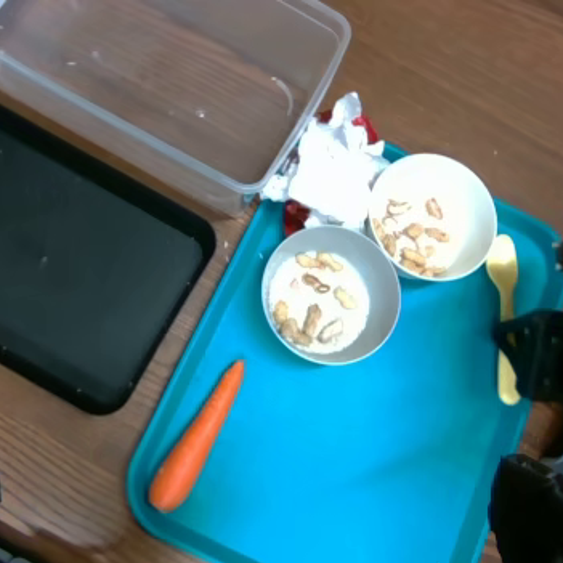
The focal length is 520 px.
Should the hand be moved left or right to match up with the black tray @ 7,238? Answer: Left.
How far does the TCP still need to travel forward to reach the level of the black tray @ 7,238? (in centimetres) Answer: 36.6 cm.
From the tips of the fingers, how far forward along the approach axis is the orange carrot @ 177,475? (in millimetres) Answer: 238 mm.
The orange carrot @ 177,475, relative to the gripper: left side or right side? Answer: Left.
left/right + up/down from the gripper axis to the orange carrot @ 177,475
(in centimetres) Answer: Left: 5.4 cm, down: 24.4 cm.
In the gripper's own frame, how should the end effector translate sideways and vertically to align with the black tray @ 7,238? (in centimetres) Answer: Left: 21.3 cm, down: 9.0 cm.
